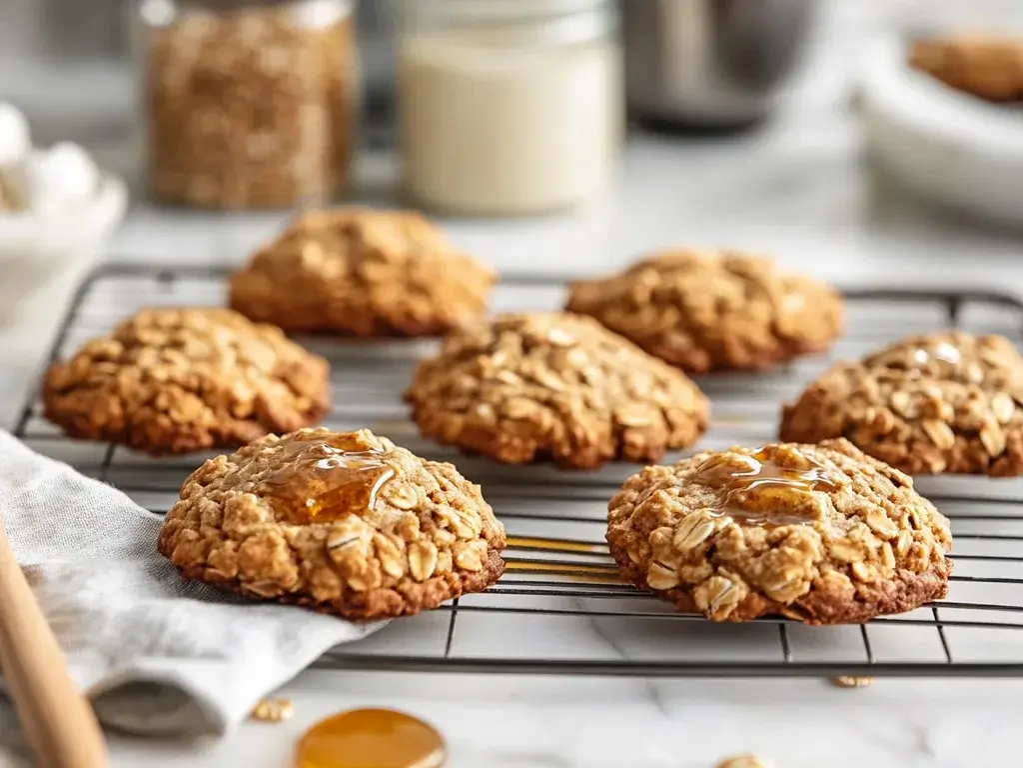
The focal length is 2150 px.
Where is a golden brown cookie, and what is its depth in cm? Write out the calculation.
Pixel: (334, 524)
Endpoints: (168, 512), (503, 540)
Apparent span = sqrt((503 - 168)**2 + (540 - 512)**2) = 336 px
True span ~ 7.3 cm
Distance = focal length * true span / apparent span = 2150 * 7.3 / 336 = 46.7 cm
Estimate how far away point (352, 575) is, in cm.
45.4
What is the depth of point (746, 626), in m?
0.473
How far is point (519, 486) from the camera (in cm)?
54.3
